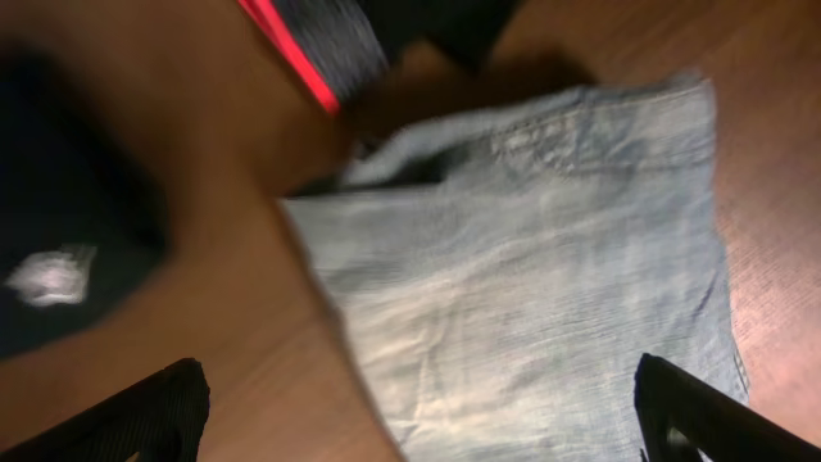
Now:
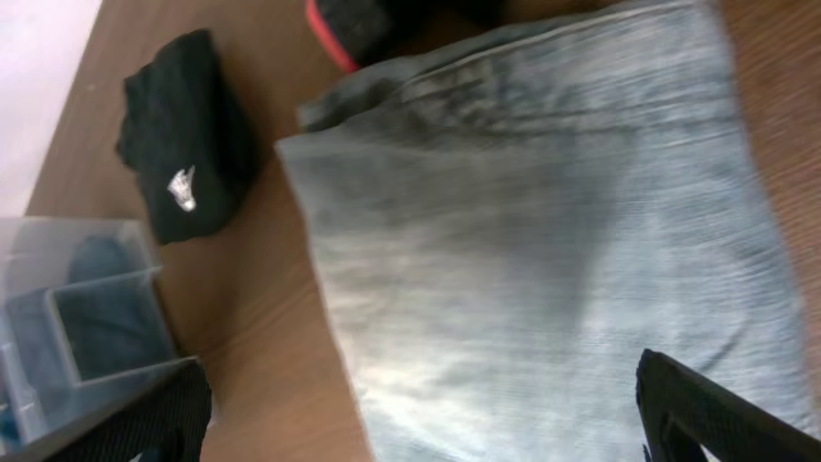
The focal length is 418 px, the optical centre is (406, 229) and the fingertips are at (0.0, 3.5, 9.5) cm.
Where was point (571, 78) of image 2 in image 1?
[642, 133]
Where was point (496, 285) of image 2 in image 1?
[554, 291]
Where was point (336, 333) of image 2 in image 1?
[372, 385]
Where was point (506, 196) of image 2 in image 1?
[564, 222]
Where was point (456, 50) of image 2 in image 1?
[540, 109]
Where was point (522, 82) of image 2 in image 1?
[598, 135]
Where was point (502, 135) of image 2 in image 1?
[570, 175]
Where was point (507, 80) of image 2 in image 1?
[586, 133]
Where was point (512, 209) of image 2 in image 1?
[568, 230]
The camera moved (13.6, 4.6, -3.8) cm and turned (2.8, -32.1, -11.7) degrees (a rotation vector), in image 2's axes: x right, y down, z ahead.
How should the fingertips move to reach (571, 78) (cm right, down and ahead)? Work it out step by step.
In image 1: (642, 133)
Lens distortion: small
Corrected for the turn = (642, 133) rotated by (-2.8, 32.1, 11.7) degrees = (1203, 212)
Shift in x = 1203 - 571 = 632 px
Pixels from centre = 1203 - 406 = 797 px
Depth = (focal length * move right - pixels from centre * move ahead) / shift = (418 * 13.6 - 797 * (-3.8)) / 632 = (5684.8 - (-3028.6)) / 632 = 8713.4 / 632 = 13.8 cm
Right of the camera = (x - centre x) * depth / focal length = (571 - 406) * 13.8 / 418 = 5.4 cm
Down from the camera = (y - centre y) * depth / focal length = (78 - 229) * 13.8 / 418 = -5.0 cm
Offset = (right, down, depth) - fingertips = (5.4, -5.0, 13.8) - (0.0, 3.5, 9.5) = (5.4, -8.5, 4.3) cm
Would the fingertips close on that exact spot? no
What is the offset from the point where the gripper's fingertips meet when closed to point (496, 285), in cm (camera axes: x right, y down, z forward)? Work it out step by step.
In image 1: (554, 291)
Lens distortion: small
Corrected for the turn = (554, 291) rotated by (-2.8, 32.1, 11.7) degrees = (904, 426)
Shift in x = 904 - 496 = 408 px
Pixels from centre = 904 - 406 = 498 px
Depth = (focal length * move right - pixels from centre * move ahead) / shift = (418 * 13.6 - 498 * (-3.8)) / 408 = (5684.8 - (-1892.4)) / 408 = 7577.2 / 408 = 18.6 cm
Right of the camera = (x - centre x) * depth / focal length = (496 - 406) * 18.6 / 418 = 4.0 cm
Down from the camera = (y - centre y) * depth / focal length = (285 - 229) * 18.6 / 418 = 2.5 cm
Offset = (right, down, depth) - fingertips = (4.0, 2.5, 18.6) - (0.0, 3.5, 9.5) = (4.0, -1.0, 9.1) cm
Would the fingertips close on that exact spot? no
